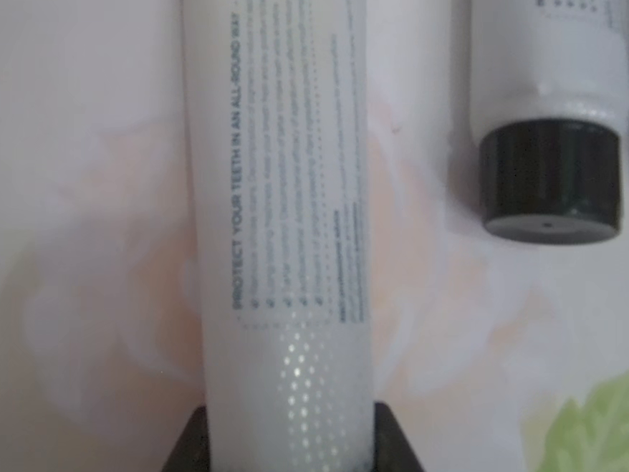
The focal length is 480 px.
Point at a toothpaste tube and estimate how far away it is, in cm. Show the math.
Position in the image: (276, 120)
Edge pixels: (192, 192), (366, 189)
Apparent size = √((366 - 192)² + (192 - 189)²) = 174 px
True size ≈ 3.8 cm
Distance from the camera = focal length × true size / apparent size = 480 × 3.8 / 174 = 10.5 cm
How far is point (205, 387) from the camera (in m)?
0.096
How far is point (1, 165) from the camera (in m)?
0.096
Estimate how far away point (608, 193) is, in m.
0.097
